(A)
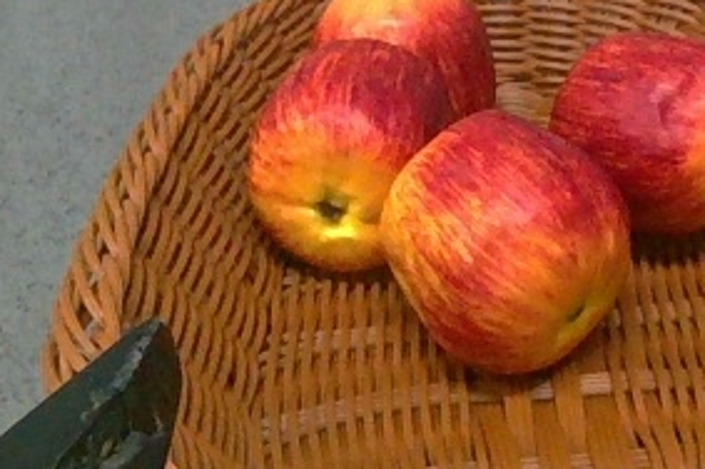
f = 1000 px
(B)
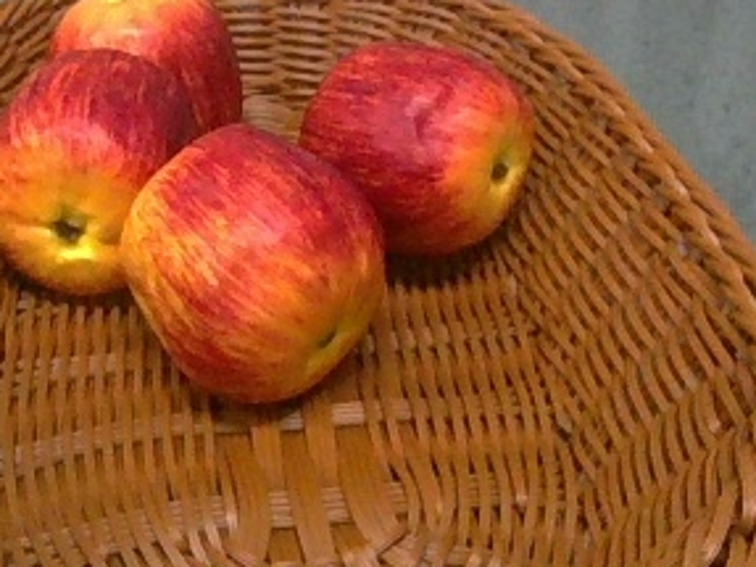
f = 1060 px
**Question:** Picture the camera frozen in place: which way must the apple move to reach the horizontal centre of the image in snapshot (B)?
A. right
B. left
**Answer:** A.

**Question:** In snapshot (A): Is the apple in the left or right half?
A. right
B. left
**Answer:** A.

